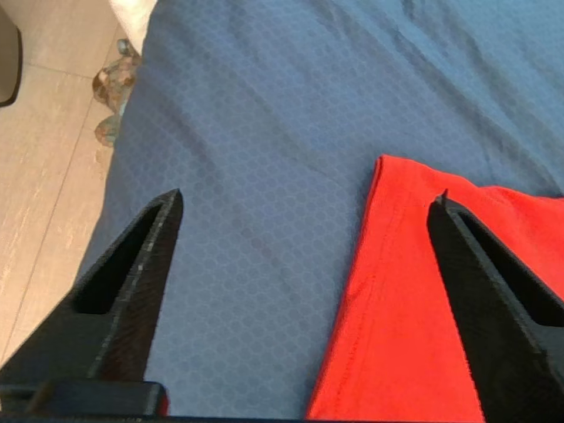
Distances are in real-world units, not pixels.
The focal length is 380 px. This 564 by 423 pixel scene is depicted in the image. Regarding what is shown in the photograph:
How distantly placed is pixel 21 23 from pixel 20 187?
372 mm

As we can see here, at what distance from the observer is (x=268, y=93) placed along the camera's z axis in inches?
9.97

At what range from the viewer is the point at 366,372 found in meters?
0.212

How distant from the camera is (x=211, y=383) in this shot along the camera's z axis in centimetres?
20.3

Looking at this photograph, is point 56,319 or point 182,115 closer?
point 56,319

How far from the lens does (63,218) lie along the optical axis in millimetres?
738

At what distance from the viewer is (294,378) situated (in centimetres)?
20.9

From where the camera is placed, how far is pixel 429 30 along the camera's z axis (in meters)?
0.288

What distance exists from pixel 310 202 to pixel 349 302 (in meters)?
0.064

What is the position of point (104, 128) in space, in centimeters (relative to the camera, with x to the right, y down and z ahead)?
(-36.6, -16.9, 77.7)

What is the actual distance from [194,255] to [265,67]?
0.441 feet

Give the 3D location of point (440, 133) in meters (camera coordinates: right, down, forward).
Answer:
(0.111, -0.054, 0.268)

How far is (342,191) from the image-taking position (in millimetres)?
243

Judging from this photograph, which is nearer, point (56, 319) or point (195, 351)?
point (56, 319)

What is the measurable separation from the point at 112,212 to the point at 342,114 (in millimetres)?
165

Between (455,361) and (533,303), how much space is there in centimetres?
16.2

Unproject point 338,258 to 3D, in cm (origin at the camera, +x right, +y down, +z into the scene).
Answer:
(3.4, 2.8, 23.1)

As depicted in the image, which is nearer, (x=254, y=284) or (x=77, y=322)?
(x=77, y=322)

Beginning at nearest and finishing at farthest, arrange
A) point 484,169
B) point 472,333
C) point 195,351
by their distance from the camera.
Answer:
point 472,333
point 195,351
point 484,169

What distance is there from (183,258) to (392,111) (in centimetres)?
17.1

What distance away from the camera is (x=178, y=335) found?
0.208 metres

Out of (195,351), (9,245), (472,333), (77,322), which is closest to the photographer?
(77,322)

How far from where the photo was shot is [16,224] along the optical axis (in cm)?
72.3
